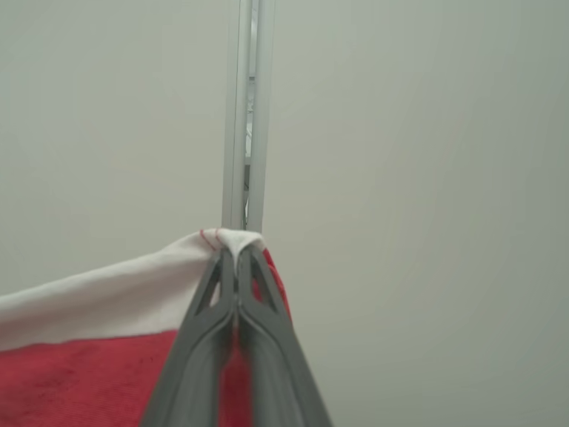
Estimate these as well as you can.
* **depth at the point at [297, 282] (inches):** 25
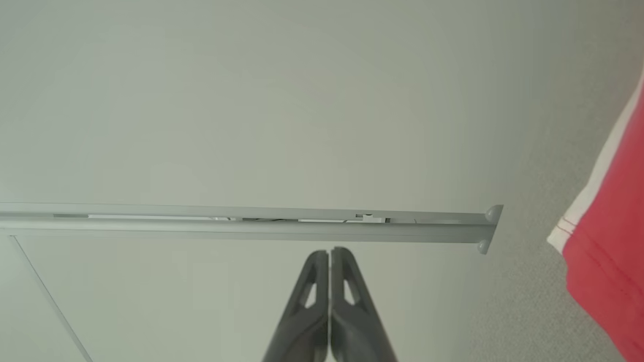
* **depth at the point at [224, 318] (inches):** 31
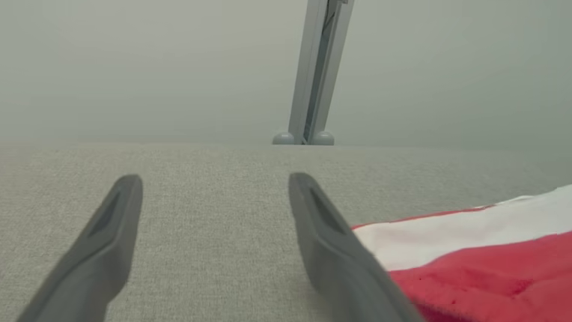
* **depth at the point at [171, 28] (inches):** 21
